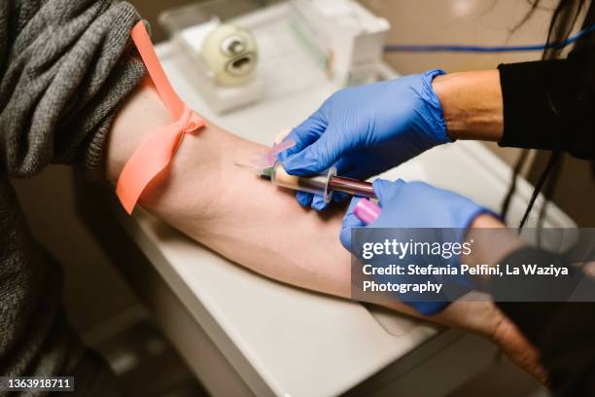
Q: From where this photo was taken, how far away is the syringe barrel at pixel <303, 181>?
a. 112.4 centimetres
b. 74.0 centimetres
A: b.
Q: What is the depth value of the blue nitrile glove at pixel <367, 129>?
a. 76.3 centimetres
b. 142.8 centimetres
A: a.
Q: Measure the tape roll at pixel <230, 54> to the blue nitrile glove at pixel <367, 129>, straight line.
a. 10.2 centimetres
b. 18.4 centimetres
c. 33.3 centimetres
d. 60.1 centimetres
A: b.
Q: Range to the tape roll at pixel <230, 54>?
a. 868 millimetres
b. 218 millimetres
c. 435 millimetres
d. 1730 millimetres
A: a.
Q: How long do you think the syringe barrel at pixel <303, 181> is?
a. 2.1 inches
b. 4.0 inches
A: a.
